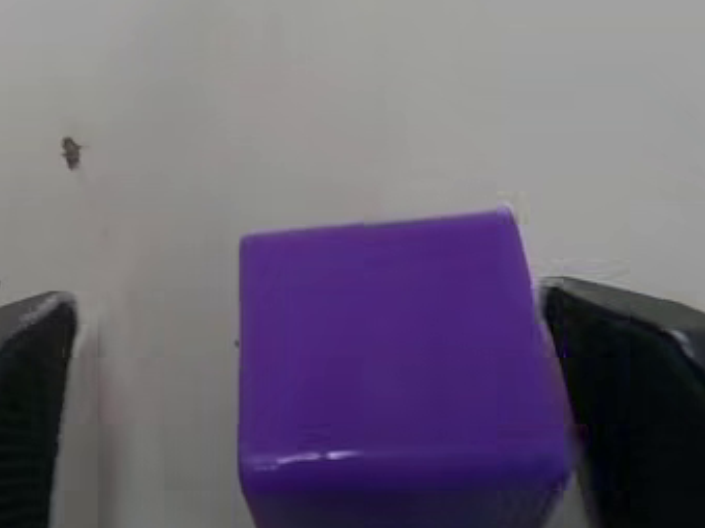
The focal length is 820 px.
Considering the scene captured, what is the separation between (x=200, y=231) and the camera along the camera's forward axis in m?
0.120

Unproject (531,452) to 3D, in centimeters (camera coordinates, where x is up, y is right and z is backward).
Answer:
(-1.6, 1.5, -7.5)

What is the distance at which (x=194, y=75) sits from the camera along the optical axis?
14.0 centimetres

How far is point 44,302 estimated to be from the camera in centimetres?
9.6

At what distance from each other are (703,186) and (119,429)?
8.7cm

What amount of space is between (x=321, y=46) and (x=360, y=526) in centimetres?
8.8

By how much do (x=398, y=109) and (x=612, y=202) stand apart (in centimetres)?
3.6

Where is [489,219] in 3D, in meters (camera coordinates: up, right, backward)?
(0.005, 0.014, -0.090)

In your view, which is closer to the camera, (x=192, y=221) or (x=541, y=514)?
(x=541, y=514)

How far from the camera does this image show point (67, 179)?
0.417ft

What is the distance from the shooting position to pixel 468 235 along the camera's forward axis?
8.9 centimetres

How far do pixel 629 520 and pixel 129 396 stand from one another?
0.060 meters

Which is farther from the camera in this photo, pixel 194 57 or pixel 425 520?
pixel 194 57

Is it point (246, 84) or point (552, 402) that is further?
point (246, 84)

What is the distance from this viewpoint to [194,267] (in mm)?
116

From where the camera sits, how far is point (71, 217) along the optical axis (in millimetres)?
122

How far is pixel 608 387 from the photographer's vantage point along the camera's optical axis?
3.74 inches
